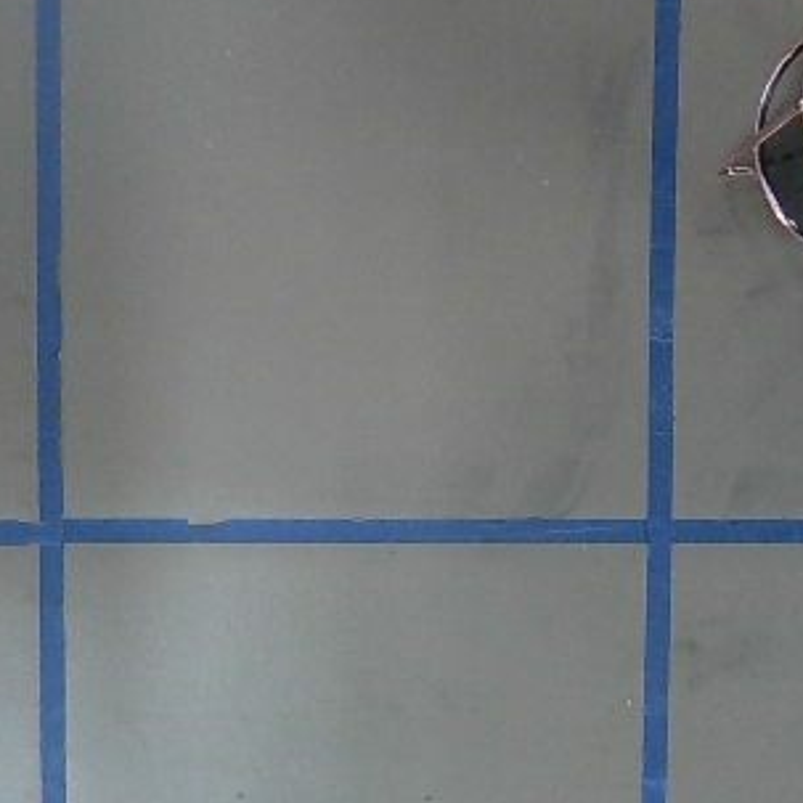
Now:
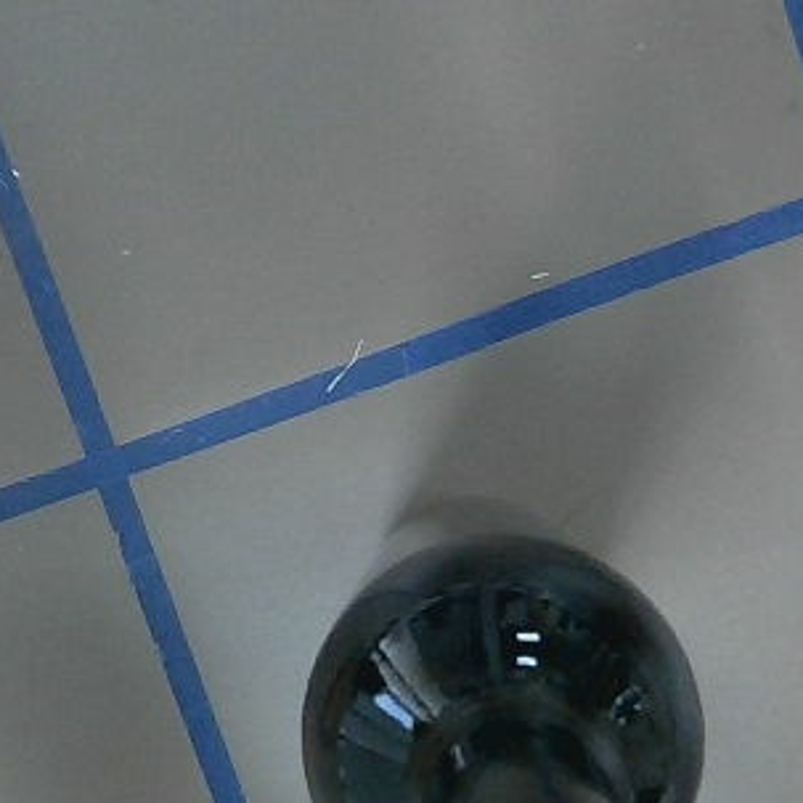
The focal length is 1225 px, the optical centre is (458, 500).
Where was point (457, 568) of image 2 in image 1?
out of view
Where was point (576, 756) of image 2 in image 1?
out of view
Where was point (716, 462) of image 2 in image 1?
out of view
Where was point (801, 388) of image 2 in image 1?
out of view
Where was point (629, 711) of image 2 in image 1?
out of view
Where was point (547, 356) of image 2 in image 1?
out of view
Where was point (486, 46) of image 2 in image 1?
out of view
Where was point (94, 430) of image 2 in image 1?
out of view
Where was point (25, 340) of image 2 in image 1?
out of view
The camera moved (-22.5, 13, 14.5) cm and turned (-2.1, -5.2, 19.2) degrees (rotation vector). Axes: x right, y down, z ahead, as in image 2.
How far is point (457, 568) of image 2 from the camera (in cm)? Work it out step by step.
Match in image 1: out of view, so can't triangulate
Estimated depth ≈ 22.2 cm
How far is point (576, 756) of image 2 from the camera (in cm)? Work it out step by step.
Match in image 1: out of view, so can't triangulate
Estimated depth ≈ 18.1 cm
